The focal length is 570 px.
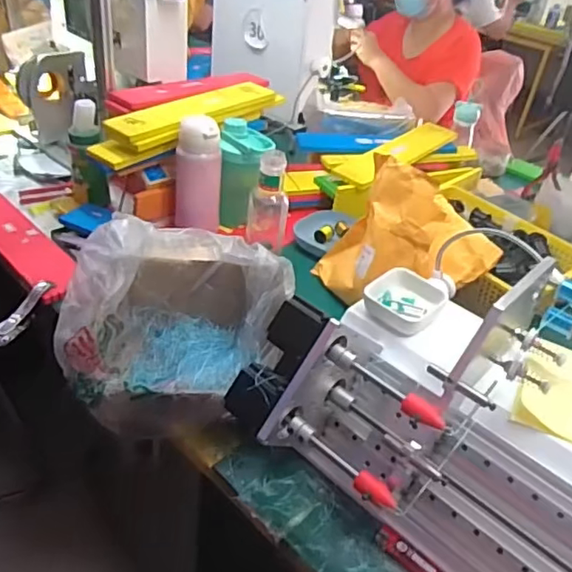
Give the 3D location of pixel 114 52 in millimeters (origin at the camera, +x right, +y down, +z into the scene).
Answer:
(-334, -456, 1119)

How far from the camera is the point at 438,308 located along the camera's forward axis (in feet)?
2.22

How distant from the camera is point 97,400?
656 mm

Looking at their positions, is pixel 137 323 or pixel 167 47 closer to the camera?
pixel 137 323

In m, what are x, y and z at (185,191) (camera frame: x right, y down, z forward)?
(-0.177, -0.166, 1.011)

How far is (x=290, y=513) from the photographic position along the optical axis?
0.62 meters

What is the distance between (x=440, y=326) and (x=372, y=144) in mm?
679

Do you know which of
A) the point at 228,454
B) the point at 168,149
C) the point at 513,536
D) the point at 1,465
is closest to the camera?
the point at 513,536

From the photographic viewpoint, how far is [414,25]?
1681mm

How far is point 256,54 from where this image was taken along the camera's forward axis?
4.760 ft

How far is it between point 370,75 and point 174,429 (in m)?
1.25

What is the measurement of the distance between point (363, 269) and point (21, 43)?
3.649ft

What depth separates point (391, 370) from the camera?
0.64 m

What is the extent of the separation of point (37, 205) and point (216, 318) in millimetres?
501

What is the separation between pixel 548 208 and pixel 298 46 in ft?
2.27

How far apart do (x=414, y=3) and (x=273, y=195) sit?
100.1 cm

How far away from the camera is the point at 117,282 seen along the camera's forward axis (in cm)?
65.9

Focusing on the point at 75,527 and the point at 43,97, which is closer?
the point at 43,97

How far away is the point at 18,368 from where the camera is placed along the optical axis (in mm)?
1187

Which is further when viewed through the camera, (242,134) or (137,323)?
(242,134)

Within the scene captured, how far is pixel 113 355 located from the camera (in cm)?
71.2

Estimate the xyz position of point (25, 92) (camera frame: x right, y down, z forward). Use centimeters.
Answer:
(-52.7, -39.2, 115.8)

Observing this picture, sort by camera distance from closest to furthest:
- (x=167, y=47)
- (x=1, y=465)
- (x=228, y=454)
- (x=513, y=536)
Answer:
(x=513, y=536) < (x=228, y=454) < (x=167, y=47) < (x=1, y=465)
